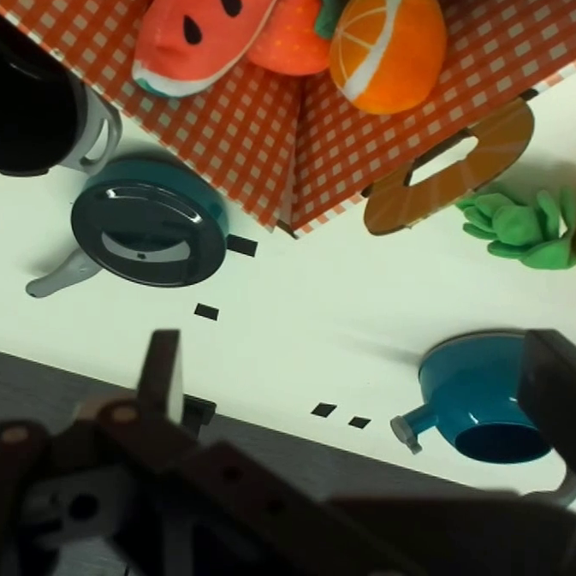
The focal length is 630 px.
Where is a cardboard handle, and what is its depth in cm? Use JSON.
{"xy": [404, 202], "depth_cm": 26.4}
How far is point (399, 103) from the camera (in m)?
0.278
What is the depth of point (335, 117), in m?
0.325
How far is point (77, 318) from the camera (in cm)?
59.6
